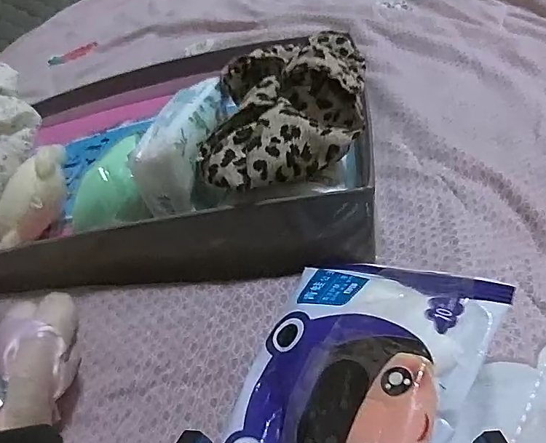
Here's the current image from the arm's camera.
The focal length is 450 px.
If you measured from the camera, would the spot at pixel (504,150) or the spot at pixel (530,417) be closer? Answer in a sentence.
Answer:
Pretty sure it's the spot at pixel (530,417).
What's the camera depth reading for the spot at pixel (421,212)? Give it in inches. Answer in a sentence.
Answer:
It's 7.7 in away.
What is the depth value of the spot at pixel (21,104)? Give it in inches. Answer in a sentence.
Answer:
It's 8.9 in away.
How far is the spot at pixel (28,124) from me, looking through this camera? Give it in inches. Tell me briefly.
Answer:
About 9.0 in.
